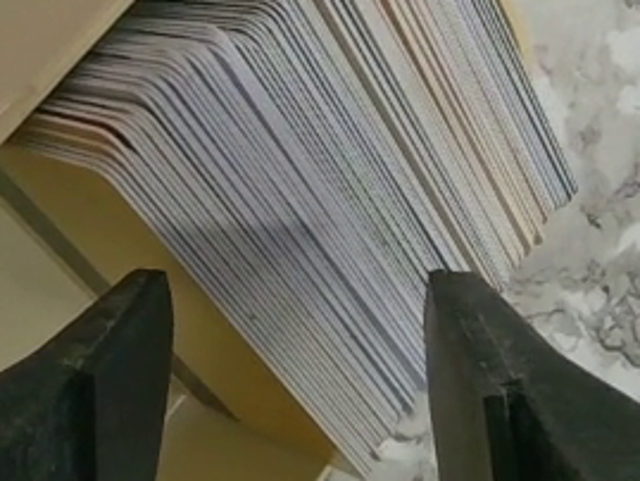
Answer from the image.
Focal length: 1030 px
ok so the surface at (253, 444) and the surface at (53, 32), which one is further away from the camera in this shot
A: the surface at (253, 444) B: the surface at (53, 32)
A: the surface at (253, 444)
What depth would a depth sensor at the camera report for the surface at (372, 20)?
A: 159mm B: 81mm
A: 159mm
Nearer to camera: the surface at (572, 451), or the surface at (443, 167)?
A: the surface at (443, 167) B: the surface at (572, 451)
B: the surface at (572, 451)
